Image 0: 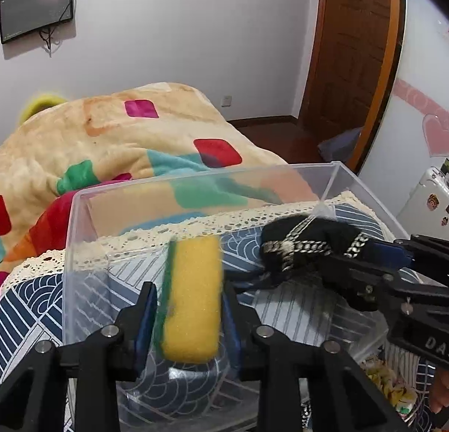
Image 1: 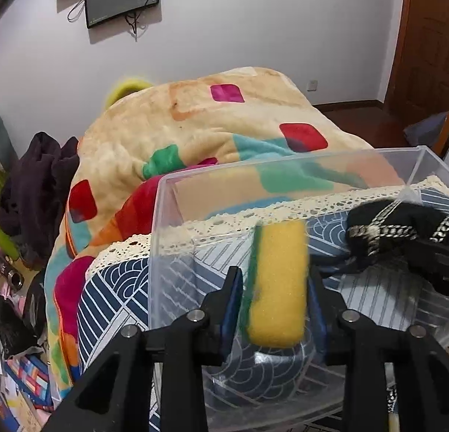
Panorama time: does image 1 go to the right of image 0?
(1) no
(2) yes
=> (1)
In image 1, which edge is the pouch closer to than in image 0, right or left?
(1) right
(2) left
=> (1)
